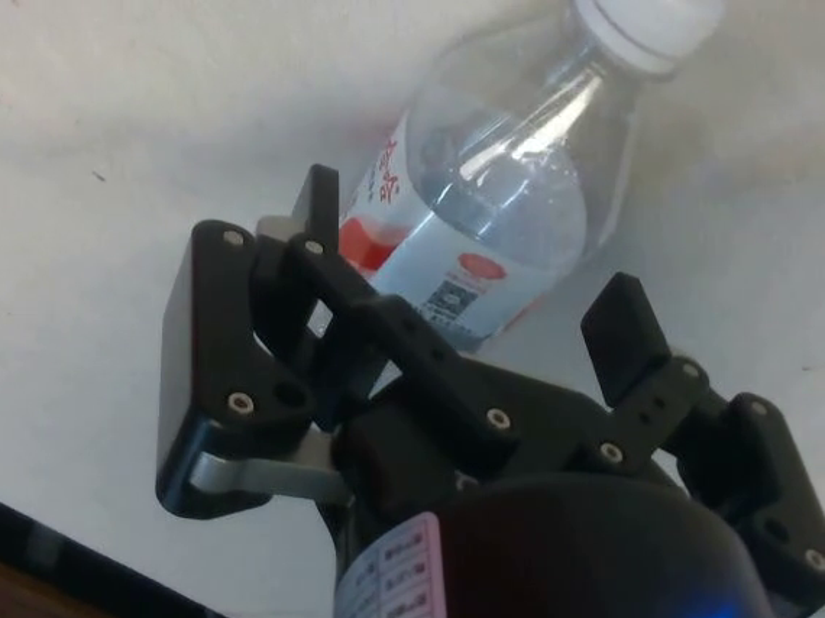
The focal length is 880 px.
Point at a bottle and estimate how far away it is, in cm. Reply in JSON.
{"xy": [507, 203], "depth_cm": 22.9}
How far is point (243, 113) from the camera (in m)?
0.289
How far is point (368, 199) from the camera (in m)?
0.258
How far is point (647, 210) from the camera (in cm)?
30.1
